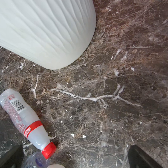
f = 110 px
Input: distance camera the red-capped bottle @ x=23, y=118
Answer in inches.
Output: 9.8
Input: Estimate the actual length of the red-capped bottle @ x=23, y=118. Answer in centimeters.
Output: 20.2
